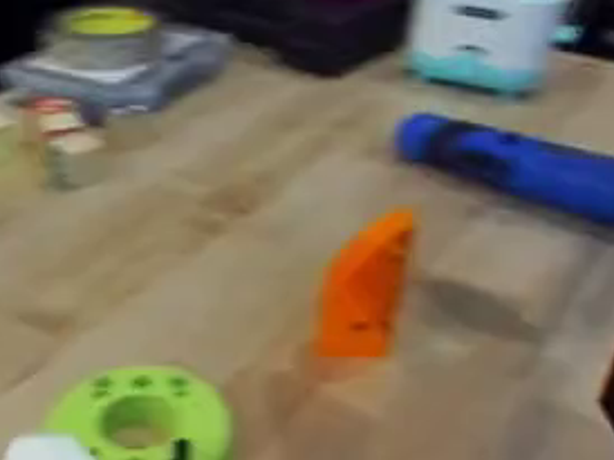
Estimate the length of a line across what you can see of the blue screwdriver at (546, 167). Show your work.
True size ~ 4.7 cm
Edge pixels: (537, 206), (552, 143)
Size in pixels = sqrt((552 - 537)**2 + (206 - 143)**2) = 65 px
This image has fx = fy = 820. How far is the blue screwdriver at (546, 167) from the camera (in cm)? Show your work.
Depth = focal length * true size / size in pixels = 820 * 4.7 / 65 = 59.3 cm
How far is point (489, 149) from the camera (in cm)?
61.2
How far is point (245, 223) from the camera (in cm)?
58.1
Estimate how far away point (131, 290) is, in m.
0.511
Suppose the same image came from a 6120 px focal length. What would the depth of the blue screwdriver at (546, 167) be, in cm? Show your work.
Depth = focal length * true size / size in pixels = 6120 * 4.7 / 65 = 442.5 cm
